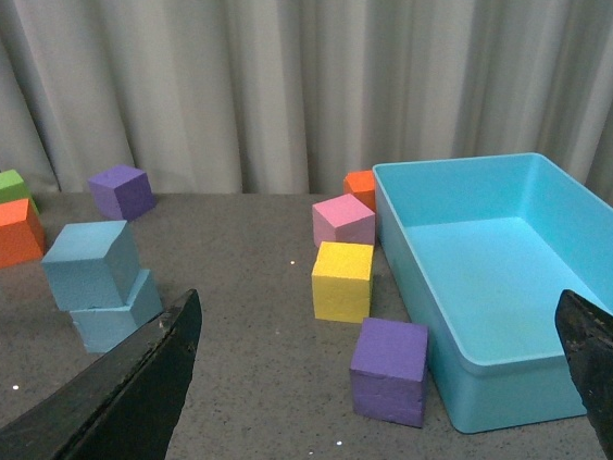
estimated depth of the yellow cube (meters)	0.437
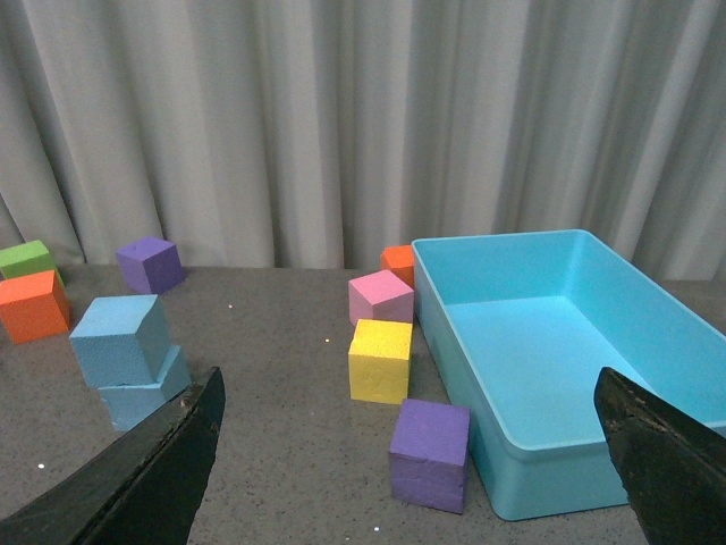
estimated depth of the yellow cube (meters)	0.437
